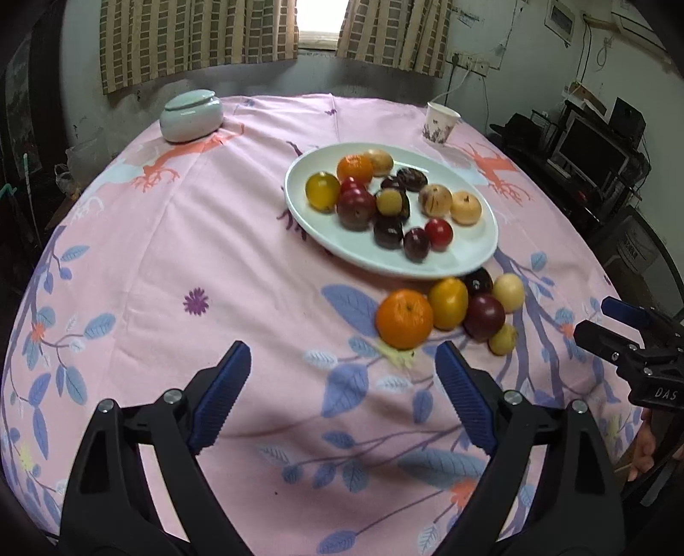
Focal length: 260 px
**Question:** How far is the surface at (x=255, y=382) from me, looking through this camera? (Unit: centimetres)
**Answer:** 16.7

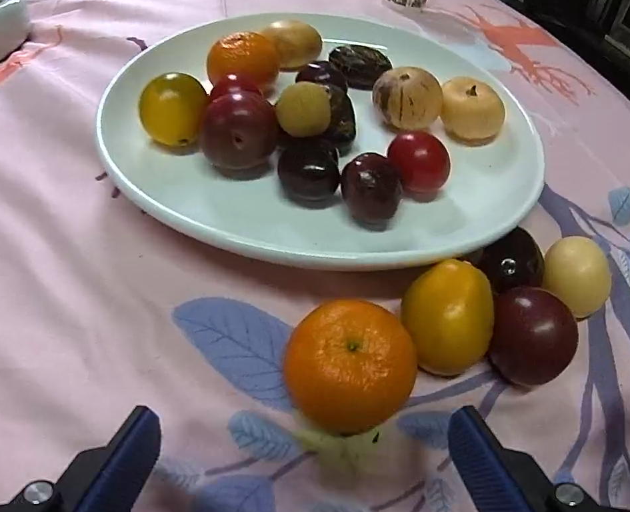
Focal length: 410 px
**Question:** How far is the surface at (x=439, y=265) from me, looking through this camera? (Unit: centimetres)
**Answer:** 14.4

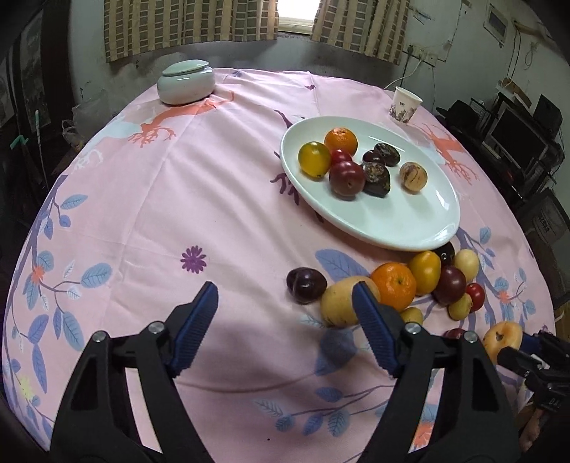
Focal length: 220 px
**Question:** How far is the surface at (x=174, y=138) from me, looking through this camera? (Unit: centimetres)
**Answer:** 29.5

